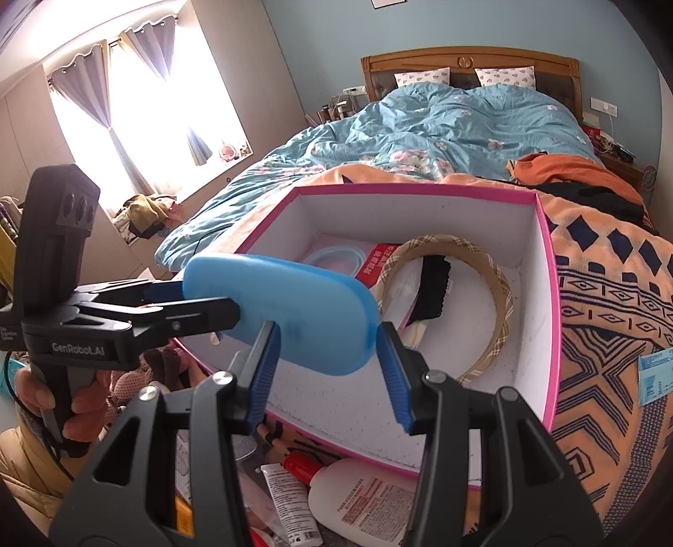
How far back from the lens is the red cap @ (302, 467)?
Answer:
~16.2 cm
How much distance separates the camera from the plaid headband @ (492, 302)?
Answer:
~23.1 cm
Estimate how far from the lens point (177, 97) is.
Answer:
~175.1 cm
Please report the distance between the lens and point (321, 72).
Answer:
~207.5 cm
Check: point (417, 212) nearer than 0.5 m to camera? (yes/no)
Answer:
Yes
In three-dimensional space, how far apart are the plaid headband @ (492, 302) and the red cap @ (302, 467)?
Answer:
~24.1 cm
